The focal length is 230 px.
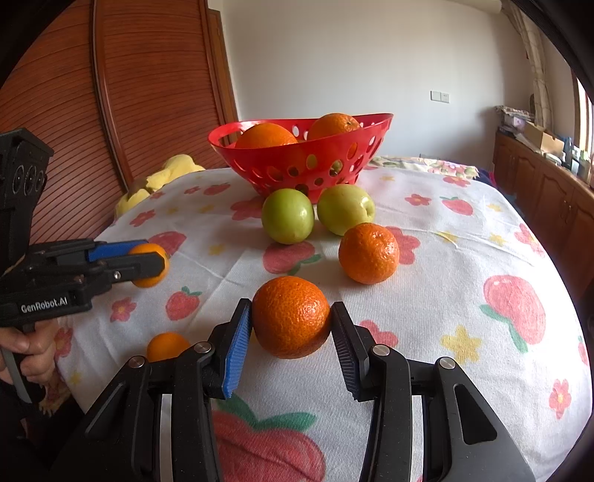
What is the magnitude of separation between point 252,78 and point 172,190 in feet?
6.75

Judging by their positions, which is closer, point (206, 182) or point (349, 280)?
point (349, 280)

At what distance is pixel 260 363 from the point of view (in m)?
0.13

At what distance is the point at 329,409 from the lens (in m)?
0.10

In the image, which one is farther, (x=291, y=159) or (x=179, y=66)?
(x=179, y=66)

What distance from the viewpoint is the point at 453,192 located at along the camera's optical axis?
0.884 ft

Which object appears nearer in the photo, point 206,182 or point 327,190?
point 327,190

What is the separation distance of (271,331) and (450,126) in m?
2.18

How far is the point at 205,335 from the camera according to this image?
0.14 metres

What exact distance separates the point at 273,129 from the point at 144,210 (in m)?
0.28

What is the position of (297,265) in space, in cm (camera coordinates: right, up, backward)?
(0.5, -1.7, -19.4)

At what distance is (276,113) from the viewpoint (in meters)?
1.97

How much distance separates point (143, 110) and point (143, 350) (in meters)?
0.99

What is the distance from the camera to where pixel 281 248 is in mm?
215

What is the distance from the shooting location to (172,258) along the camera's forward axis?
226 millimetres

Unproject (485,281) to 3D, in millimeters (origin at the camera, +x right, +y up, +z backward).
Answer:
(166, -31, -141)

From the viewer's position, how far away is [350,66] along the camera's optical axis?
144.5 centimetres

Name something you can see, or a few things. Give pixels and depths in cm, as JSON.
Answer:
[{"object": "pebbly mandarin", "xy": [290, 314], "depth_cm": 10.0}]
